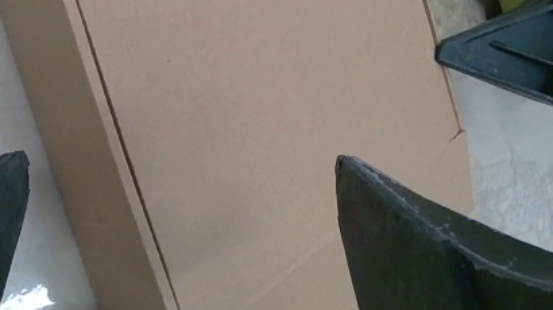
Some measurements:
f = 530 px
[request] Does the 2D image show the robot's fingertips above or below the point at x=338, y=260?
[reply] above
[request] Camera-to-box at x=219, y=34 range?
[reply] 232 mm
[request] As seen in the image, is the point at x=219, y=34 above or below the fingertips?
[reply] above
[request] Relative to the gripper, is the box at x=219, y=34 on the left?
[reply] no
